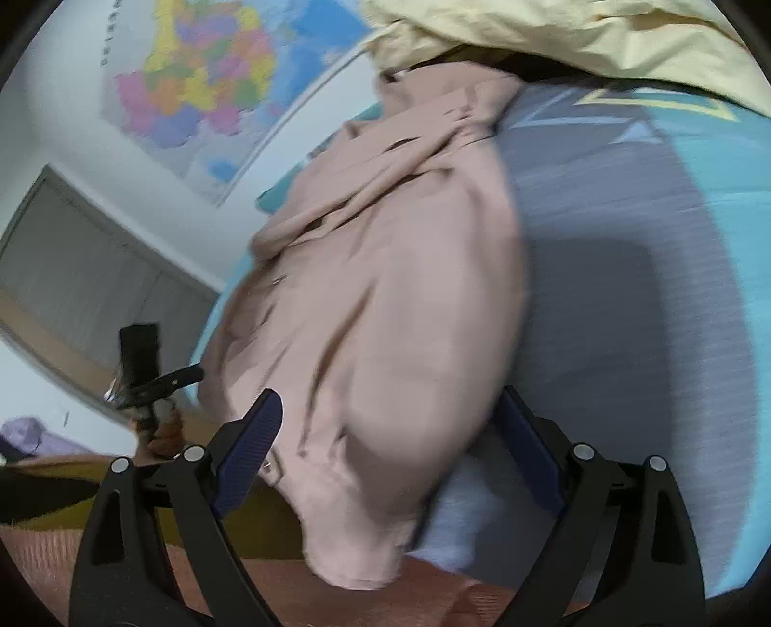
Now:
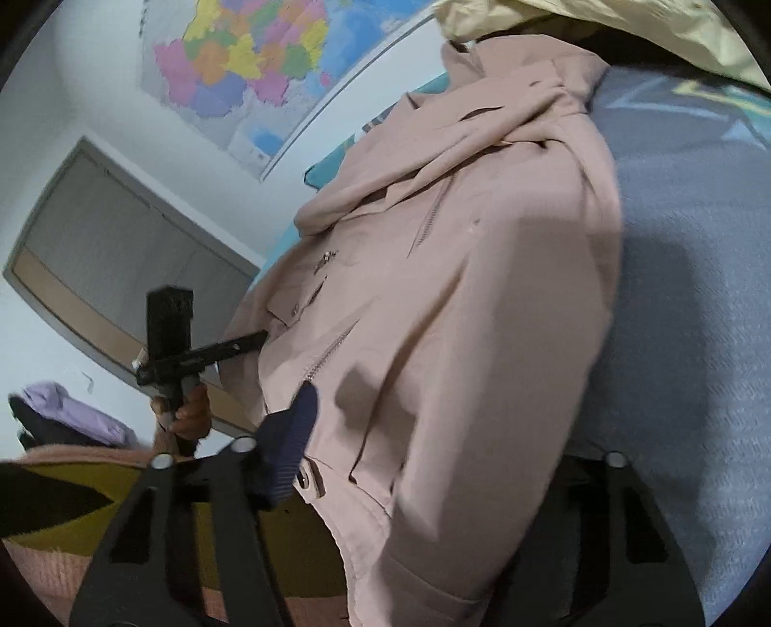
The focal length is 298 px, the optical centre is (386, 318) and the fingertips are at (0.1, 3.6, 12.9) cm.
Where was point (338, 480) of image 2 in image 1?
[292, 459]
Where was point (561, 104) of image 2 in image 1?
[463, 135]
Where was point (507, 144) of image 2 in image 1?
[420, 173]
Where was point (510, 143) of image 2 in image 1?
[422, 172]
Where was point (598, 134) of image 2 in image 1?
[499, 156]
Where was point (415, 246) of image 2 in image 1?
[344, 267]
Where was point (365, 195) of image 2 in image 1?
[308, 223]
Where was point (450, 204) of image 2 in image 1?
[373, 230]
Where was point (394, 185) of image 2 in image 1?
[331, 214]
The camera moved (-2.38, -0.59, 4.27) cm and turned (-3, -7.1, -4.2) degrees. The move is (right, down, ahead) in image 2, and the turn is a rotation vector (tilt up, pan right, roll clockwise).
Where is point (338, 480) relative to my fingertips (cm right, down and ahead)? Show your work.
Match in image 1: (292, 459)
Lens distortion: large, but it mostly cancels out here
Without the rotation = (292, 459) rotated by (3, 7.1, 4.2) degrees = (324, 431)
Disparity in y = 431 − 480 = -49 px
Pixels from centre = 431 − 318 = 113 px
Depth = (focal length × move down − pixels from centre × move ahead) / disparity = (298 × (-0.59) − 113 × 4.27) / (-49) = (-175.82 − 482.51) / (-49) = -658.33 / (-49) = 13.4 cm
Right of the camera ≈ -2.4 cm
Down from the camera ≈ 8.2 cm
Offset = (right, down, depth) − fingertips = (-2.4, 8.2, 13.4) − (0.1, 3.6, 12.9) = (-2.5, 4.6, 0.5) cm
Between the fingers? no
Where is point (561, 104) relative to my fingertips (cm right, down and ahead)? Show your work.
Match in image 1: (463, 135)
Lens distortion: too large to triangulate
Depth ≈ 13.2 cm
Right of the camera ≈ 11.5 cm
Down from the camera ≈ -14.1 cm
Offset = (right, down, depth) − fingertips = (11.5, -14.1, 13.2) − (0.1, 3.6, 12.9) = (11.4, -17.7, 0.3) cm
Between the fingers? no
